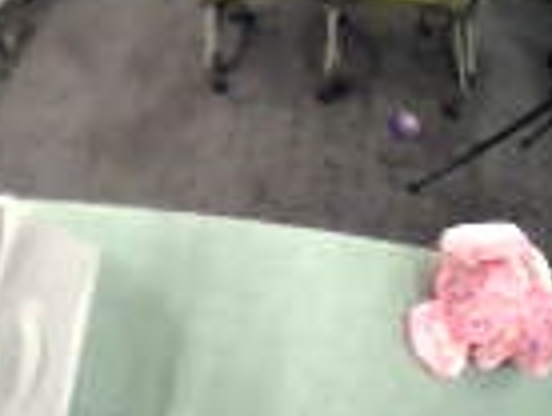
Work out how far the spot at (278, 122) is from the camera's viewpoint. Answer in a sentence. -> The spot at (278, 122) sits about 49 inches away.
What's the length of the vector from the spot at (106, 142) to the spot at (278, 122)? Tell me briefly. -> Close to 31 inches.
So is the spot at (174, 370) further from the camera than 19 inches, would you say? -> No
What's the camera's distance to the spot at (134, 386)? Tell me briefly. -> Around 12 inches.
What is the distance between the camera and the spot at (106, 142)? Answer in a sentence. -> It's roughly 51 inches from the lens.
